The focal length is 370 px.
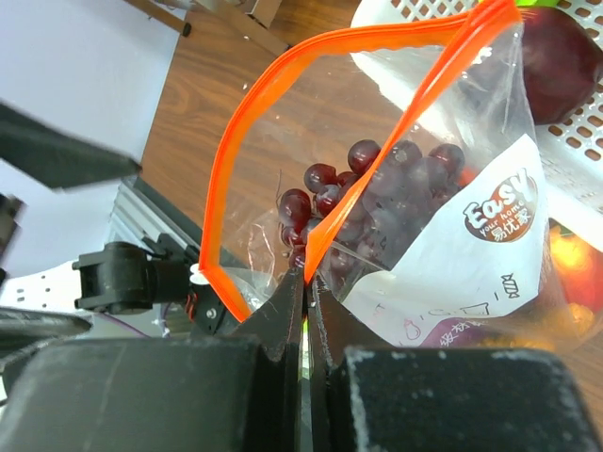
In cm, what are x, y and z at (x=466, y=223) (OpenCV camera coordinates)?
(5.8, -0.3, 13.5)

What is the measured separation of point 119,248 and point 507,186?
44.7 centimetres

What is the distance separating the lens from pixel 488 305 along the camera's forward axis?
0.477ft

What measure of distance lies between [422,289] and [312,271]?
0.157ft

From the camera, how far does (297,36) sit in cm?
46.3

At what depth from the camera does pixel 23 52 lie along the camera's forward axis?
1.726ft

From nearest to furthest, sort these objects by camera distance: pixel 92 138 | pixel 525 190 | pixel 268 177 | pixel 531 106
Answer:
1. pixel 525 190
2. pixel 531 106
3. pixel 268 177
4. pixel 92 138

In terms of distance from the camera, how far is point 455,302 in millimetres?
145

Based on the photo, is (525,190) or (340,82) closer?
(525,190)

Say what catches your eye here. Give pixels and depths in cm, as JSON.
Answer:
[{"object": "zipper", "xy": [378, 37], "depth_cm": 14.7}]

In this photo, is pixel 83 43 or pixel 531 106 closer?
pixel 531 106

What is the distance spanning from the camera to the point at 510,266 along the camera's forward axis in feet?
0.454

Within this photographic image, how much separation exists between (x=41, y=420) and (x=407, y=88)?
0.866 feet

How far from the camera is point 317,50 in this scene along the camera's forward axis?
0.519 feet

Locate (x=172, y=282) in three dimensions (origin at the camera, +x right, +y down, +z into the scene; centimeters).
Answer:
(-18.9, 7.0, 51.4)

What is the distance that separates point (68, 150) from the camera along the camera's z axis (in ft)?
0.656

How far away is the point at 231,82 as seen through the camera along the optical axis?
53.9 cm

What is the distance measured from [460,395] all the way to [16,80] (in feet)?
2.323
